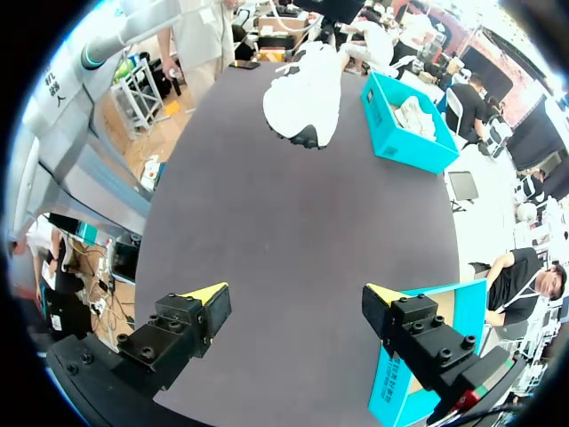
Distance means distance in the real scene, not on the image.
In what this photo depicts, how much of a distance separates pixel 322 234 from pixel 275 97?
0.311 meters

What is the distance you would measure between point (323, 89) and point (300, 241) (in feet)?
1.036

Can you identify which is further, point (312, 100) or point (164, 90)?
point (164, 90)

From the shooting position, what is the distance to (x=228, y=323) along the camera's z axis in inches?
13.60

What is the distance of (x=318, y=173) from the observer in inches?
19.26

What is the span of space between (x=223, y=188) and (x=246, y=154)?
0.389 feet

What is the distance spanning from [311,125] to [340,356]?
459 mm

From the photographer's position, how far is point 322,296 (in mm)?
389

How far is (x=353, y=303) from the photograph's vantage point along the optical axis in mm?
389

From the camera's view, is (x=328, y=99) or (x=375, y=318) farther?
(x=328, y=99)

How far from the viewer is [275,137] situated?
517 mm

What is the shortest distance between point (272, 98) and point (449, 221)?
0.659 meters

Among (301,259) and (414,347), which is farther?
(301,259)

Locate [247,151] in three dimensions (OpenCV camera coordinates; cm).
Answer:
(-14.1, -18.9, 49.0)

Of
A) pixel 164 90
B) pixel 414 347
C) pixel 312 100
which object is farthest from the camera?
pixel 164 90

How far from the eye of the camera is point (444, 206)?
0.516m

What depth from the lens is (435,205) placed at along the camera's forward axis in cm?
51.1

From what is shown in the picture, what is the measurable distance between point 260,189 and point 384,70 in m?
2.384

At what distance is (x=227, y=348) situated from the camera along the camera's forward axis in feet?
1.065

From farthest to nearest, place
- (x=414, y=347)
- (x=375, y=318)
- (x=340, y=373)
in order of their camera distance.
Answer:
(x=340, y=373), (x=375, y=318), (x=414, y=347)

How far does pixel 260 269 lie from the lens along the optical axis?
395 millimetres

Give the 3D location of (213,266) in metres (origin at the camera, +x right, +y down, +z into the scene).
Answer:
(-0.189, 0.107, 0.383)

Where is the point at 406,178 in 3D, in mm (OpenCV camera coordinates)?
(356, -132, 527)
